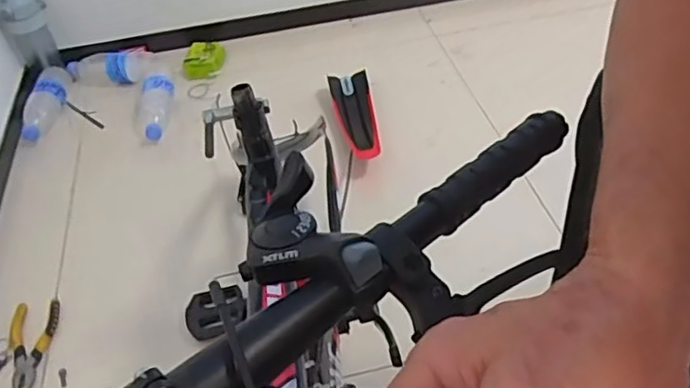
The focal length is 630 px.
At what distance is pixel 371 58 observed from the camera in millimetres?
1411

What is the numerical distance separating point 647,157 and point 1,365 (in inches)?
35.66

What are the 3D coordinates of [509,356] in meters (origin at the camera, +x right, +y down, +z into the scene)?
(0.059, 0.058, 0.226)

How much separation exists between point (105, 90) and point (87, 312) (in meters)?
0.57

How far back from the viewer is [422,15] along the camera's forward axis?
1500mm

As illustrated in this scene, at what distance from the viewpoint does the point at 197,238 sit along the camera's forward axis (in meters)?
1.07

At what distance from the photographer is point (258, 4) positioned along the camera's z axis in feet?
4.78

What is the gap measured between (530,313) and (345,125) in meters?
1.03

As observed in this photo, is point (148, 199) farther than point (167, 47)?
No

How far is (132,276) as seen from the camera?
1.02 meters

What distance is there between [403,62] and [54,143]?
29.55 inches

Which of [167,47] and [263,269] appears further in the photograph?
[167,47]

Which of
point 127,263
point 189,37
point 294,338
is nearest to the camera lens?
point 294,338

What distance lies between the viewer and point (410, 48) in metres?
1.43

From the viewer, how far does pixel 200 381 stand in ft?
0.90

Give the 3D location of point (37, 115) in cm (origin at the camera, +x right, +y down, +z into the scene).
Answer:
(-60.2, -15.4, 123.0)

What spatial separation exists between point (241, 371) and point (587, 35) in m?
1.28

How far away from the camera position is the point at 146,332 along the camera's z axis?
3.067 feet

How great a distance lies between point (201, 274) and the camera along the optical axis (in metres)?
1.02

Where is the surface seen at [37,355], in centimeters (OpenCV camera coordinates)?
(-43.0, 22.6, 89.1)

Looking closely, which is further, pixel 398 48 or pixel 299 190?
pixel 398 48

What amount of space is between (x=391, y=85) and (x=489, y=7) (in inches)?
15.13

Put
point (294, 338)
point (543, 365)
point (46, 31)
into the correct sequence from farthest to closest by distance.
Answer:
point (46, 31), point (294, 338), point (543, 365)
